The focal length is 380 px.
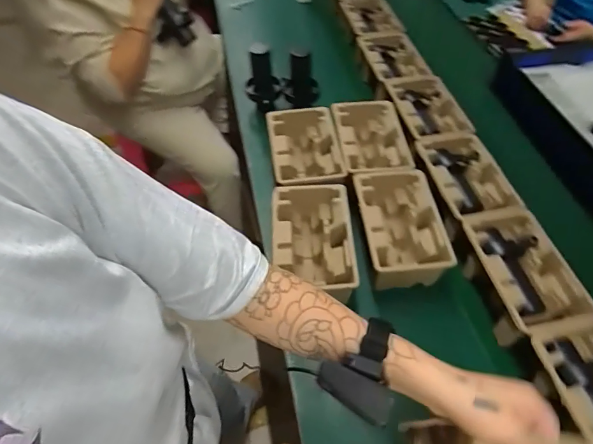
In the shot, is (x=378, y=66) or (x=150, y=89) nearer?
(x=378, y=66)

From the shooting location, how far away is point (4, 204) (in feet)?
0.655

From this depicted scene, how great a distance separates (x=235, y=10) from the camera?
4.398 ft

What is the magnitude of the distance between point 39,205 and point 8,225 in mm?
19

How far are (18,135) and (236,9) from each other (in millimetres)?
1324

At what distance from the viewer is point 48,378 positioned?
0.199 metres

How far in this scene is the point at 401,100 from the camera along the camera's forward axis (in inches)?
37.08

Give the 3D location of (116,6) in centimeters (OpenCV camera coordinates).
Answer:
(-44.1, -53.1, 95.6)

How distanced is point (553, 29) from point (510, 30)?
0.173 meters

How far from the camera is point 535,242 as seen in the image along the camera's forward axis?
2.226 feet

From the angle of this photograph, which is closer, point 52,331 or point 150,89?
point 52,331

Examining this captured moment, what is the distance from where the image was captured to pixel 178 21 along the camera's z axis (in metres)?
1.022

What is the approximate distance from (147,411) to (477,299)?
671 mm

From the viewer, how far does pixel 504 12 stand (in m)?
1.359

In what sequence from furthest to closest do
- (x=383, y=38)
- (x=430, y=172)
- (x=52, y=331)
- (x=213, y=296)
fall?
1. (x=383, y=38)
2. (x=430, y=172)
3. (x=213, y=296)
4. (x=52, y=331)

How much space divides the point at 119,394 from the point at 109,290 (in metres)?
0.063

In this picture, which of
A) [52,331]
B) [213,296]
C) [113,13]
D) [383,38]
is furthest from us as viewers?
[383,38]

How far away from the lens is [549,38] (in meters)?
1.223

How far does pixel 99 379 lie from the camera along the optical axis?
0.226 metres

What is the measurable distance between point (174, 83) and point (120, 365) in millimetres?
1001

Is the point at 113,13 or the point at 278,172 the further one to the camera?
the point at 113,13

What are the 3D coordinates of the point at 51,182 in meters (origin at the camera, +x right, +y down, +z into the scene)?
(-0.138, -0.022, 0.223)

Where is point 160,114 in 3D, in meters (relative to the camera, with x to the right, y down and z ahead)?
(-0.419, -0.333, 1.198)
